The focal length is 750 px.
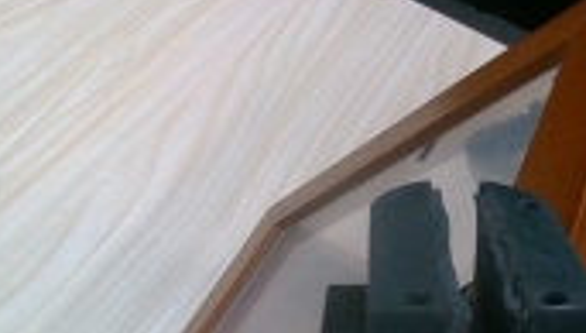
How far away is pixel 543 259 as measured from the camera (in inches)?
3.26

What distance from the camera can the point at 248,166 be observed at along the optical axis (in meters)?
0.420

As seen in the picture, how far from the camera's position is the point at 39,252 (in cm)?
36.4

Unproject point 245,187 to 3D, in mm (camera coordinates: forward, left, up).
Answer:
(410, 25, -11)

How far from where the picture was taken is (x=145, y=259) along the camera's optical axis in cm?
37.1

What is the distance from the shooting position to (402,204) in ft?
0.350

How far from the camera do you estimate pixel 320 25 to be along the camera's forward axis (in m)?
0.514

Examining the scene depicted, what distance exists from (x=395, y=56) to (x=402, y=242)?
428 mm

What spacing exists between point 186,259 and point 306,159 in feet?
0.317

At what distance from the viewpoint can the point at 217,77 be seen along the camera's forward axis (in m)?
0.463

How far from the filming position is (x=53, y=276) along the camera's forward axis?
1.169 feet

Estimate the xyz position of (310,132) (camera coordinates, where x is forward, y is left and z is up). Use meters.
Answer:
(0.446, -0.011, 0.020)

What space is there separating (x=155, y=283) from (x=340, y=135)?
0.483 ft

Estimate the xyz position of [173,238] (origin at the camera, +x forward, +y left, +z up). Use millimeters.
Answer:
(382, 59, -36)

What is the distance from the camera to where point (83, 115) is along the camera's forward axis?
0.425m

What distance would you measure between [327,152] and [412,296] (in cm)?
35.8
